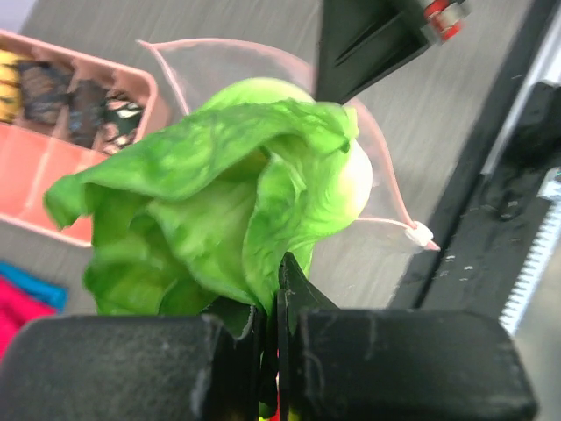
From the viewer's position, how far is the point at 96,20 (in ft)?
1.773

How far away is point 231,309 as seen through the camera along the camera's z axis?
83 mm

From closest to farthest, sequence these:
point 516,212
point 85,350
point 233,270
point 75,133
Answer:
point 85,350 → point 233,270 → point 75,133 → point 516,212

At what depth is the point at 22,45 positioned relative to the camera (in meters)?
0.461

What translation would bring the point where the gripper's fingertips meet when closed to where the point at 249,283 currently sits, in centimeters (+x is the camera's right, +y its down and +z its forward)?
(-0.5, 0.1, -5.4)

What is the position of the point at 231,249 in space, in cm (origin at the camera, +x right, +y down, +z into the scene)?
(-1.4, 1.0, 9.6)

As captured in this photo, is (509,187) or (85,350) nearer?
(85,350)

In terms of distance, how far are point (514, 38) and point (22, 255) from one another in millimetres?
812

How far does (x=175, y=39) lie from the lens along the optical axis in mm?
532

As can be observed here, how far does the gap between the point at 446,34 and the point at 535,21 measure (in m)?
0.498

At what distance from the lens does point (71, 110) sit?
446 millimetres

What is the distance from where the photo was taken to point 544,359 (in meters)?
0.473

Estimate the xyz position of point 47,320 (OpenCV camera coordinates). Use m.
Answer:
(-0.023, 0.011, 0.034)

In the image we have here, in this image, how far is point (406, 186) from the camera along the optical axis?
1.642 ft

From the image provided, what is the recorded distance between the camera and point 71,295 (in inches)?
20.17

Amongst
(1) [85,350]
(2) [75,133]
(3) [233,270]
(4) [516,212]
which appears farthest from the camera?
(4) [516,212]

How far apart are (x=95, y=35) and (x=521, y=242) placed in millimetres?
714

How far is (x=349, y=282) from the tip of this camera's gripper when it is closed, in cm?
36.9

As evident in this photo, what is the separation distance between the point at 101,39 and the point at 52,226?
306 millimetres

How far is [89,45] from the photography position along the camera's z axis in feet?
1.765

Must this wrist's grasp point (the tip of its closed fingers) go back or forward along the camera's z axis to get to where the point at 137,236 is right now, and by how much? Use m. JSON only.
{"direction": "back", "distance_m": 0.042}

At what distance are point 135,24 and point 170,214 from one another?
57.0cm

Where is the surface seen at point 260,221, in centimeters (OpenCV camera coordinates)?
(-0.6, 0.3, 9.7)

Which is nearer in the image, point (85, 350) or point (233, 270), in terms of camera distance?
point (85, 350)

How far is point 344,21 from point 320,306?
0.165 m

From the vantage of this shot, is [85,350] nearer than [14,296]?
Yes

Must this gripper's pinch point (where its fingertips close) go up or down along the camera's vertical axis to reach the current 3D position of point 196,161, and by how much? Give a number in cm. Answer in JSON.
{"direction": "up", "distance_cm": 3.2}
